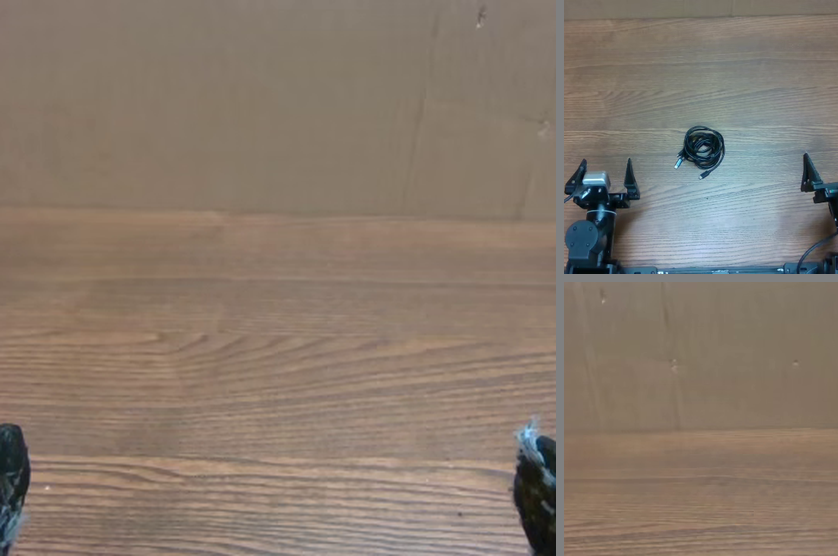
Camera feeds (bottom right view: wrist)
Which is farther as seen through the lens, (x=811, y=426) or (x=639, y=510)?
(x=811, y=426)

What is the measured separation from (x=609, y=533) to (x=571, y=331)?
1.192 feet

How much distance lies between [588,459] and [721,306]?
30.6 centimetres

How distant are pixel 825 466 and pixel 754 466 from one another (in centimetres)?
9.6

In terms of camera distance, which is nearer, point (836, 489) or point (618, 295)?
point (836, 489)

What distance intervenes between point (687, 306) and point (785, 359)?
6.62 inches

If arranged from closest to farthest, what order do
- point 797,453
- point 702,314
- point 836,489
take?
point 836,489 → point 797,453 → point 702,314

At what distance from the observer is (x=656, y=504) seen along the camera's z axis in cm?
46.3

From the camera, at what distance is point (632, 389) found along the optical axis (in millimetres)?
661

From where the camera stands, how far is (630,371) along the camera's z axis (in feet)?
2.13

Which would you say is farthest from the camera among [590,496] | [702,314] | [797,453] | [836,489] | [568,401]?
[568,401]

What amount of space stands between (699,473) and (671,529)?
0.395ft

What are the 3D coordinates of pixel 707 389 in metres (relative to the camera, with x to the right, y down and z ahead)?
(0.011, -0.048, 0.634)

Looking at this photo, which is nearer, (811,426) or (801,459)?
(801,459)

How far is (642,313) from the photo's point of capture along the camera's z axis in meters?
0.61

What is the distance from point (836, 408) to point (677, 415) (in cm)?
26.3

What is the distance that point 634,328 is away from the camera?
0.62 meters

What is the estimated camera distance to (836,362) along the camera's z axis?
57.6cm

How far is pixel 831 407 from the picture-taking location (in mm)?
603

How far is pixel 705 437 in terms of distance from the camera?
2.066 ft

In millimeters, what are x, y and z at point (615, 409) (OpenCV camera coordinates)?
(-146, -16, 682)

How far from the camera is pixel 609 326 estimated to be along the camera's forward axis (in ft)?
2.06

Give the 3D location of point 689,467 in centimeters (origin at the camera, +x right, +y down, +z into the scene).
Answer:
(-1.5, 6.8, 54.0)
